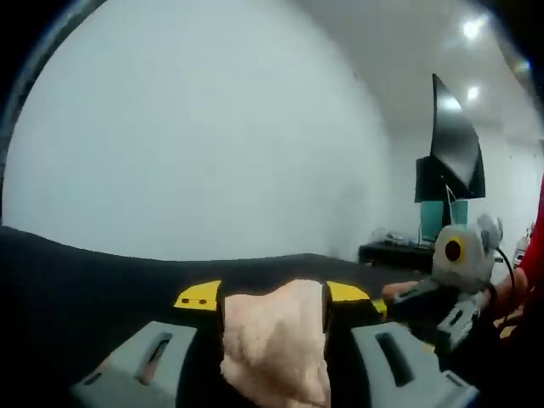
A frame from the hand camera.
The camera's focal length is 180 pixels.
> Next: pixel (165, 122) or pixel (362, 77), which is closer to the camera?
Pixel (165, 122).
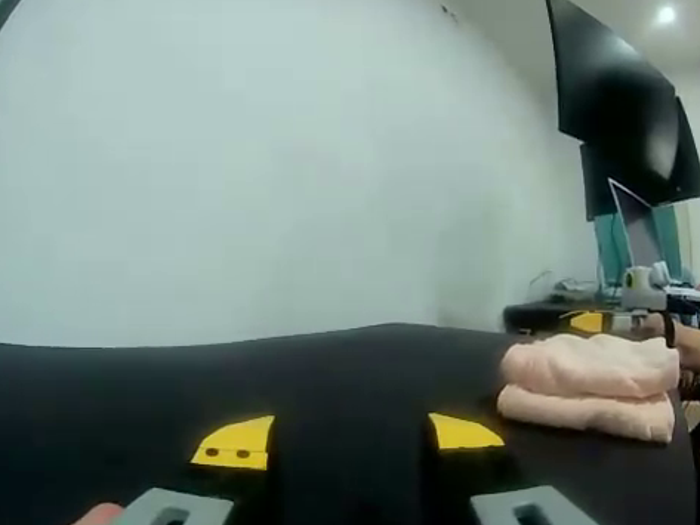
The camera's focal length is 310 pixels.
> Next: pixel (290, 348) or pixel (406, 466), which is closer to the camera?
Pixel (406, 466).
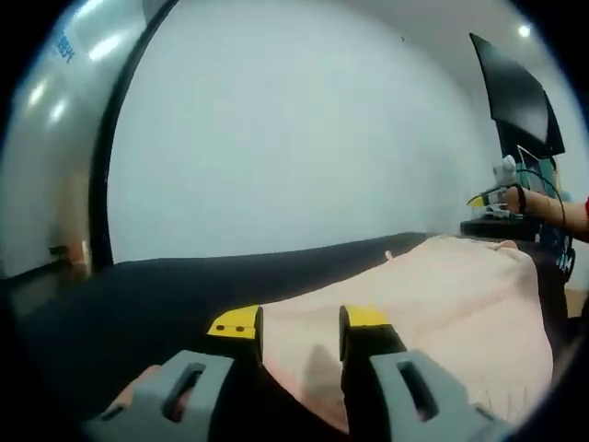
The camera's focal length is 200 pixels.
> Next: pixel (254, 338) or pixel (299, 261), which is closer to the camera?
Pixel (254, 338).
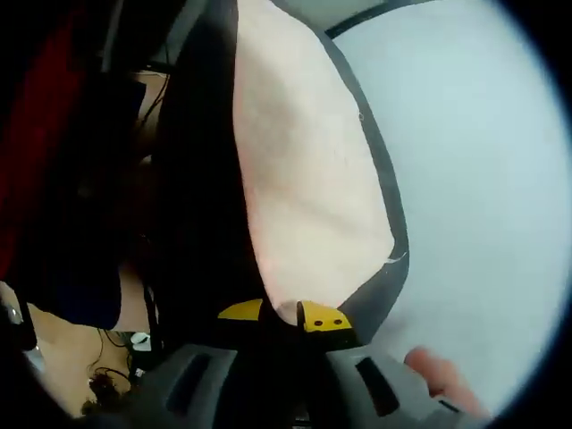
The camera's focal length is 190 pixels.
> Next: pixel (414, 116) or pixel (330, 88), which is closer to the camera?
Pixel (330, 88).
